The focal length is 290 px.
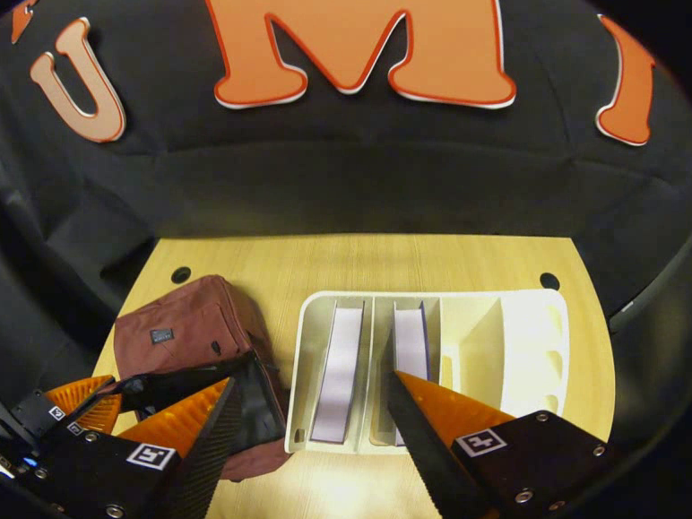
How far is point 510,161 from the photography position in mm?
347

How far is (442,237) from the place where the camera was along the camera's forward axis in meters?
0.610

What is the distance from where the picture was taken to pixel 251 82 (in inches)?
10.25

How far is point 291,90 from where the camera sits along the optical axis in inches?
10.75

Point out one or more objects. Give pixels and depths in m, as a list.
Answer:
- table (352, 263): 0.591 m
- rack (468, 349): 0.397 m

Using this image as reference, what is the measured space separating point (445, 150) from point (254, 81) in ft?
0.855

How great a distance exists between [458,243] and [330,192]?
1.050ft

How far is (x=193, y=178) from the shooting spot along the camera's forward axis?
1.412ft

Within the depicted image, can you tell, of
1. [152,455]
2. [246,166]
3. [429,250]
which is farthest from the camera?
[429,250]

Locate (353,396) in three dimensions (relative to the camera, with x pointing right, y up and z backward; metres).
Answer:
(0.010, -0.128, -0.214)

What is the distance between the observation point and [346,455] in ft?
1.124

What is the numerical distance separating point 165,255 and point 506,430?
79.3cm

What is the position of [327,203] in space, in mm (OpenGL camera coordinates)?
(-30, 108, -484)

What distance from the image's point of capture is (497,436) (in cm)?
7.0

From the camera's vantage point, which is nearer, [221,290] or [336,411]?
[336,411]

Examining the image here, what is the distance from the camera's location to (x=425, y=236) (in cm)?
61.4

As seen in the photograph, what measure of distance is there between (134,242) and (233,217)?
0.404 meters

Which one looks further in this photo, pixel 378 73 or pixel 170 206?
pixel 170 206
